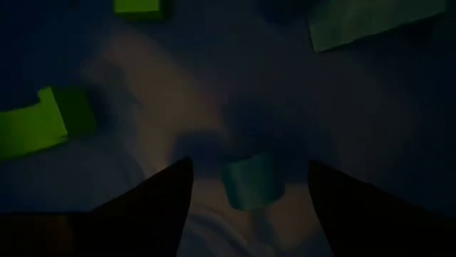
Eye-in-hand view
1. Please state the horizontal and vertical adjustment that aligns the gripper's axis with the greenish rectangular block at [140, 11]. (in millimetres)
It's 63 mm left and 73 mm up in the gripper's frame.
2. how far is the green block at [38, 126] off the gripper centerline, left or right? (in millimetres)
It comes to 127 mm left.
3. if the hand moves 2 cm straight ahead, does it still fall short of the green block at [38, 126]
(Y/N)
Y
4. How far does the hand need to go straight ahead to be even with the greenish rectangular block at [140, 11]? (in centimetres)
It's 5.6 cm.
